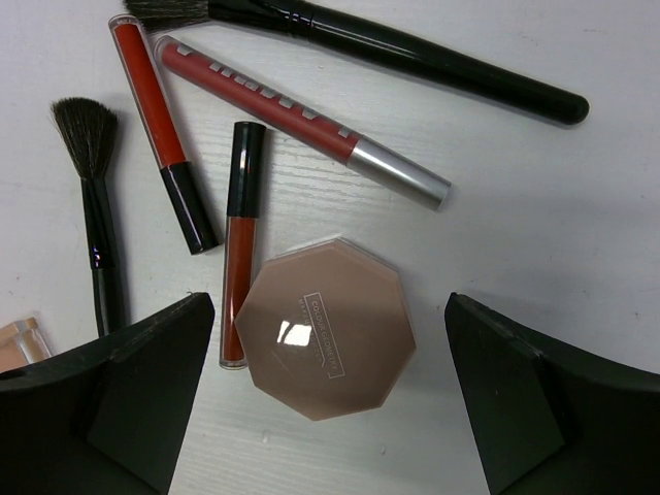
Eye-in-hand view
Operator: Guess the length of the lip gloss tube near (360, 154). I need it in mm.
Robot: 132
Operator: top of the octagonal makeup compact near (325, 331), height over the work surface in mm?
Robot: 27
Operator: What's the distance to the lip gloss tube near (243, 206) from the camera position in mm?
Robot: 166
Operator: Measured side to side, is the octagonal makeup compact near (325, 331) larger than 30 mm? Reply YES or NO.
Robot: YES
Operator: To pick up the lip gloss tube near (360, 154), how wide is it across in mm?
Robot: 12
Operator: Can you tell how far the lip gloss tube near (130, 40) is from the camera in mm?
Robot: 167
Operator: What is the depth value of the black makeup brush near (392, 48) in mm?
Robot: 151
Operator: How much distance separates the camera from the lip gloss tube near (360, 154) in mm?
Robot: 155
